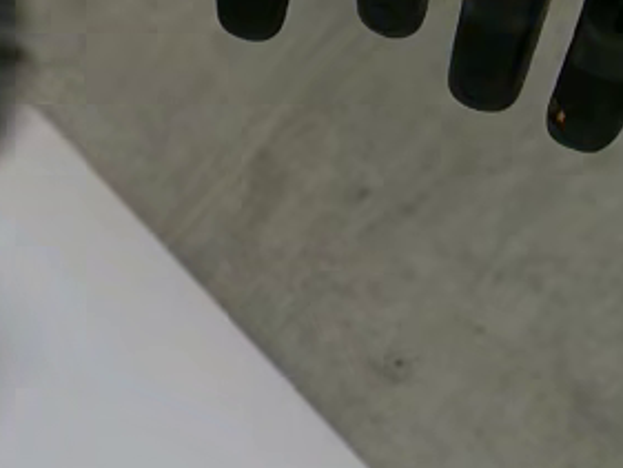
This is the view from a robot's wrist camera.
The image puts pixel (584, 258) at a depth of 64.5 centimeters.
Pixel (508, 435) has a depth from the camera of 65.9 centimeters.
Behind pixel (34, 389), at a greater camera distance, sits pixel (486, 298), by 22.1 centimeters.
